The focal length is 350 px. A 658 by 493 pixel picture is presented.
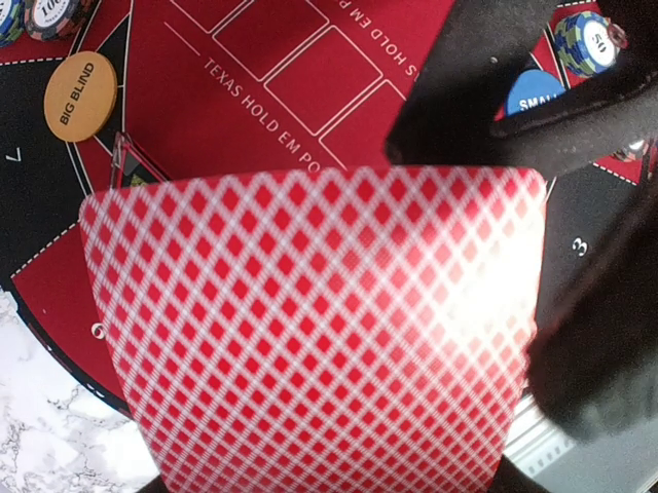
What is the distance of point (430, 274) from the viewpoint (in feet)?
0.138

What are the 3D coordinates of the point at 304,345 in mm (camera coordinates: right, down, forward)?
(-4, 12, 43)

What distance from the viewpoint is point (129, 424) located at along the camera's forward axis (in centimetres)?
19.5

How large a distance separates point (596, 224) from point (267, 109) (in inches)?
8.31

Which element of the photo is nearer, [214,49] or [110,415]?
[214,49]

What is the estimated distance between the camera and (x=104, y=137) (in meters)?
0.144

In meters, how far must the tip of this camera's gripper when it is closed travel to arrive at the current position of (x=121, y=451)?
0.222

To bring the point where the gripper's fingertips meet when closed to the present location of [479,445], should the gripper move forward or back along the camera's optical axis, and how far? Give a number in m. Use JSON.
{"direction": "back", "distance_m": 0.042}

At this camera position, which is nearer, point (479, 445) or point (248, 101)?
point (479, 445)

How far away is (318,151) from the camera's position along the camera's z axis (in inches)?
6.22

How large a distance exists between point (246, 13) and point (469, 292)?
0.535ft

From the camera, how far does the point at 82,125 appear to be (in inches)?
5.42

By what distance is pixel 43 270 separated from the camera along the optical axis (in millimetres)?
159

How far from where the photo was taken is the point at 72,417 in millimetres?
191

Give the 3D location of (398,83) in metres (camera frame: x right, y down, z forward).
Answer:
(0.030, -0.082, 0.152)

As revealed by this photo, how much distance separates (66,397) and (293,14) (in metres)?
0.286

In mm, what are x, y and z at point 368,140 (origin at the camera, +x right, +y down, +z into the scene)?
(16, -54, 159)

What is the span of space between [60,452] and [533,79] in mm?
442

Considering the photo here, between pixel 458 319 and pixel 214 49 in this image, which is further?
pixel 214 49

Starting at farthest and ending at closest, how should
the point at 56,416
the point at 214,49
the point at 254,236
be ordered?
the point at 56,416 > the point at 214,49 > the point at 254,236

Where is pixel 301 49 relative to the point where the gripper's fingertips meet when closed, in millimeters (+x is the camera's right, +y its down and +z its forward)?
(-17, -149, 51)

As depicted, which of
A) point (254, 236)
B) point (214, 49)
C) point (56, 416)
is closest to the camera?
point (254, 236)

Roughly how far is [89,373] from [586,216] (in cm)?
33.7

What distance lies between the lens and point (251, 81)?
0.478 feet

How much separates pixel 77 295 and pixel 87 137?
92 mm

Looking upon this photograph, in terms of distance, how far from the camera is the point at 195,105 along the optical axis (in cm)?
14.6

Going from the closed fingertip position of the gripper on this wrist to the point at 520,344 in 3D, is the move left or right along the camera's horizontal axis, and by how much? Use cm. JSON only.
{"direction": "right", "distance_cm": 2.8}
